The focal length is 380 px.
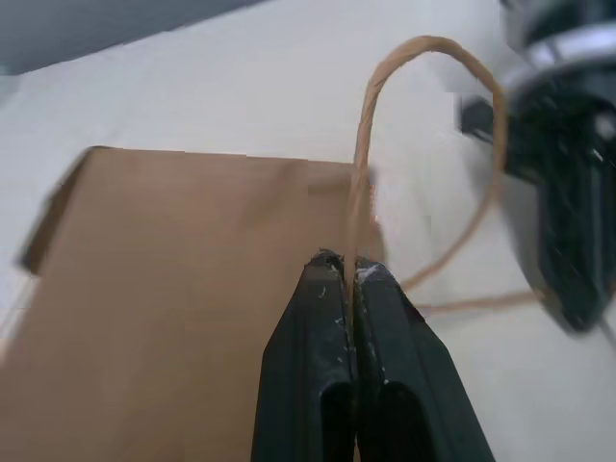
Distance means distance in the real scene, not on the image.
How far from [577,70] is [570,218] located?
5.7cm

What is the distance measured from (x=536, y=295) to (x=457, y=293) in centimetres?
3.3

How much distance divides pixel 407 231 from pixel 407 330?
148 mm

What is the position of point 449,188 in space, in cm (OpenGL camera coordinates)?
(8.1, 2.6, -21.8)

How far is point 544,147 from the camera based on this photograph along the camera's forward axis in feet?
0.522

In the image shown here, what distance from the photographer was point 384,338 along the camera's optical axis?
0.062 metres

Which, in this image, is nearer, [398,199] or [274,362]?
[274,362]

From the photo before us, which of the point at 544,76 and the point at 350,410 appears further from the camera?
the point at 544,76

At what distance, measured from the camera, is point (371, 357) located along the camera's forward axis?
0.061 meters

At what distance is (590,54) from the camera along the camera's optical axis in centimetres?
13.7

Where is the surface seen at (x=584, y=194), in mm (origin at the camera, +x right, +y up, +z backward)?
(106, 15, -144)

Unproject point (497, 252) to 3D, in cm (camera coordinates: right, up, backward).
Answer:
(9.3, -1.0, -18.7)

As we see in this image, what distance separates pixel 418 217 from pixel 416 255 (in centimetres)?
2.5

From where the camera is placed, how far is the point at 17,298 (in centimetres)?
25.9

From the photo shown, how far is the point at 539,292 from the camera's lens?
6.68 inches

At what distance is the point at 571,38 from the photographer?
142 mm

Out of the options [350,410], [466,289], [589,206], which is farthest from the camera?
[466,289]

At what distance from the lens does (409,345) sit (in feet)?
0.203

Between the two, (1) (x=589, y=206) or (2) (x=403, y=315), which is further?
(1) (x=589, y=206)

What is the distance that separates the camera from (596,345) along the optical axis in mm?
153

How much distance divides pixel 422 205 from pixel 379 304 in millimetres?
158

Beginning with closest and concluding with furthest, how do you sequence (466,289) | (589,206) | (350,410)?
(350,410), (589,206), (466,289)

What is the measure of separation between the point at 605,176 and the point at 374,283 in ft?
0.397
